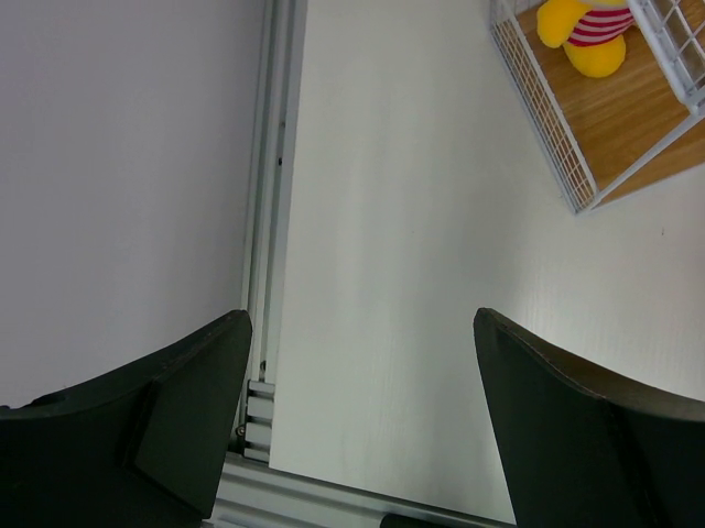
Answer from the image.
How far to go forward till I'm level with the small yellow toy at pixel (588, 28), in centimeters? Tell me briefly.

Looks like 27.3 centimeters.

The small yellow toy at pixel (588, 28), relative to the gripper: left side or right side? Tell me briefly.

Should be right.

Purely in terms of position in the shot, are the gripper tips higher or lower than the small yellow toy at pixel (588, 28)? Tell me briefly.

In the shot, the gripper tips appear lower than the small yellow toy at pixel (588, 28).

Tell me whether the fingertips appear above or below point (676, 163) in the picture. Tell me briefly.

The fingertips appear below point (676, 163) in the picture.

